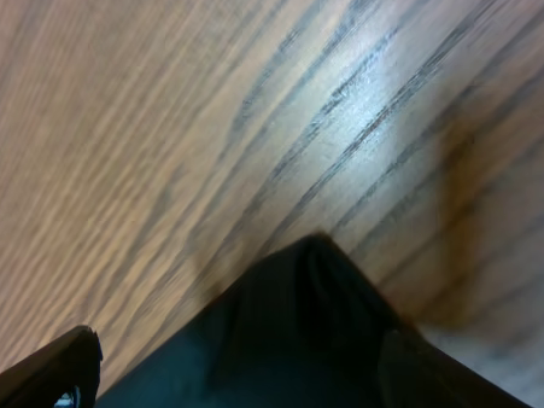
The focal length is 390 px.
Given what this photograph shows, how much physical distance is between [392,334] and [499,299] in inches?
1.15

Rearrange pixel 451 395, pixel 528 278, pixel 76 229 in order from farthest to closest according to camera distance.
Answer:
pixel 76 229 → pixel 528 278 → pixel 451 395

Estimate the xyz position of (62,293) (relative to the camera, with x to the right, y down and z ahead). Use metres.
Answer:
(-0.090, 0.039, 0.160)

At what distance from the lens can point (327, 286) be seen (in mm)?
114

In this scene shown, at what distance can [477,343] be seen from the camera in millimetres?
103

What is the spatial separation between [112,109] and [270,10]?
0.06m

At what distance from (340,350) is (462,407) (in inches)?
2.14

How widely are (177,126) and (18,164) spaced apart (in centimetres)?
8.3

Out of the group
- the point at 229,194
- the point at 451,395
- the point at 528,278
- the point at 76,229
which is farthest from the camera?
the point at 76,229

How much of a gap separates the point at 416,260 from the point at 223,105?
69mm

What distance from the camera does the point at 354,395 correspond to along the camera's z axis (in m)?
0.12

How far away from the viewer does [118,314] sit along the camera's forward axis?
0.492 feet

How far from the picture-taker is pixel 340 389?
0.392 feet

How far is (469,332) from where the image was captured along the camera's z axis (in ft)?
0.34

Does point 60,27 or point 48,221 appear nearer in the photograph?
point 60,27

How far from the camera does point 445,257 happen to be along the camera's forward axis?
0.10 meters

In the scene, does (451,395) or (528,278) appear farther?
(528,278)

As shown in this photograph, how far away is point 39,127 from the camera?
0.481 ft

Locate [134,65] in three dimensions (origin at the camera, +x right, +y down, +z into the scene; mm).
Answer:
(-45, -45, 125)

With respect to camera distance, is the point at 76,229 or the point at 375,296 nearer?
the point at 375,296

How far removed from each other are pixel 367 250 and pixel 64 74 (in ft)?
0.40

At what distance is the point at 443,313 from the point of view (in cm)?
10.5

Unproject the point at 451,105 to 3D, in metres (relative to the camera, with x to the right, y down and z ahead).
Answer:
(0.042, -0.023, 0.095)
